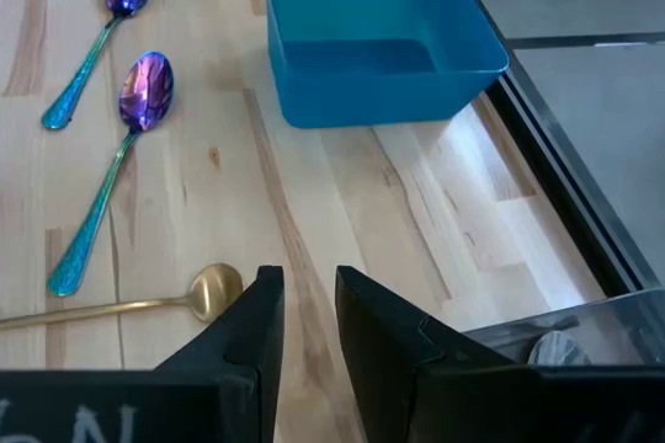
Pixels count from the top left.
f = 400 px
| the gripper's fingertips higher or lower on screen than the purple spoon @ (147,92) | Lower |
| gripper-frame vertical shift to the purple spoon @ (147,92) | Up 3.7 cm |
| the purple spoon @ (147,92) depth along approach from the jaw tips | 23.2 cm |
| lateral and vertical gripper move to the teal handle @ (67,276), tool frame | Left 15.2 cm / down 7.4 cm |
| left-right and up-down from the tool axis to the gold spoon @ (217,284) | Left 5.3 cm / down 8.2 cm |
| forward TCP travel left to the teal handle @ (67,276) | 13.9 cm |
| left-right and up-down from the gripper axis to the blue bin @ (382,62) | Right 9.1 cm / up 6.1 cm |
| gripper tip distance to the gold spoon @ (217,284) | 17.2 cm |
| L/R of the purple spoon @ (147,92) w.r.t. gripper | Left |
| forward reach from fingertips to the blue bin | 33.2 cm |
